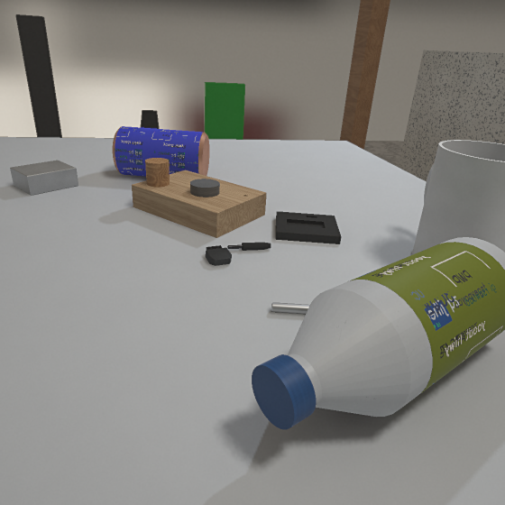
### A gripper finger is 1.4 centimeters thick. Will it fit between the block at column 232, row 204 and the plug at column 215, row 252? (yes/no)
Yes

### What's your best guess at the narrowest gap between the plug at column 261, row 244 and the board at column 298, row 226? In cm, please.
2.1 centimeters

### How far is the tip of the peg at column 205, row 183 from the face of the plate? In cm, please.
1.1 centimeters

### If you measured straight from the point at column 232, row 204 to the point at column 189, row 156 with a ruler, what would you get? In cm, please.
15.3 centimeters

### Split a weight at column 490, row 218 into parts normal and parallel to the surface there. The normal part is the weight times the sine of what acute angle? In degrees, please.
1°

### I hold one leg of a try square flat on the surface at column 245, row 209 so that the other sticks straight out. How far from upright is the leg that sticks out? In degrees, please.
90°

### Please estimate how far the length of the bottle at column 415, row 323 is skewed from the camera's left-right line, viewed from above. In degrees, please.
37°

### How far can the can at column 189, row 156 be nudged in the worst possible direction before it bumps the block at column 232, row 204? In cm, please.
2.0 centimeters

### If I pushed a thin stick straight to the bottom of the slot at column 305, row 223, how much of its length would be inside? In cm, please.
0.4 centimeters

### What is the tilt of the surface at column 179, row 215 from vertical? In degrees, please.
0°

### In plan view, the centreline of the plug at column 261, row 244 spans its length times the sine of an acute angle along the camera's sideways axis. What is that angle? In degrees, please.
77°

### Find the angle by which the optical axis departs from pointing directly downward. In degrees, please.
63°

